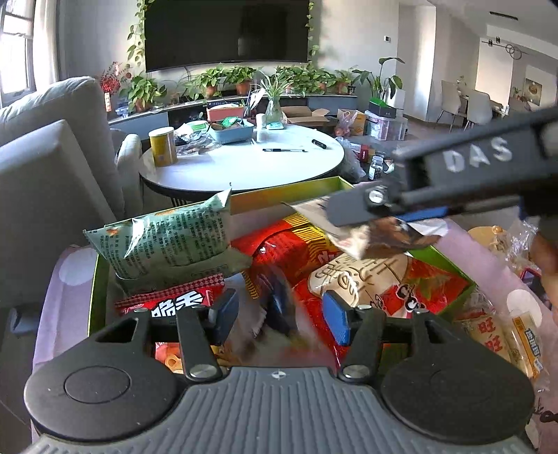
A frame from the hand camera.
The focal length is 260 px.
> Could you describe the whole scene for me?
A dark gripper reaches over an open green-edged box filled with colourful packets, many of them red. Behind it are a grey armchair and a round white table with assorted items on it. Further back, potted plants line a cabinet beneath a large dark screen on the wall.
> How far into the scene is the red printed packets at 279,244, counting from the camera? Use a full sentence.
The distance from the camera to the red printed packets at 279,244 is 9.5 in.
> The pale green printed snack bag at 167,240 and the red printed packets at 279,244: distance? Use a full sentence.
The 3D distance between the pale green printed snack bag at 167,240 and the red printed packets at 279,244 comes to 4.0 in.
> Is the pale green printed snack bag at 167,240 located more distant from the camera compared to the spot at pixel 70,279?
No
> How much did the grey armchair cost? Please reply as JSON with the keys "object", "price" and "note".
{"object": "grey armchair", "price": null, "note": "The price can't be told from the photo."}
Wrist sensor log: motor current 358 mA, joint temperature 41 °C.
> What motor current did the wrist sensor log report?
The reported motor current is 358 mA.
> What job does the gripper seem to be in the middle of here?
It seems to be handling snack-style packets in or around an open box.
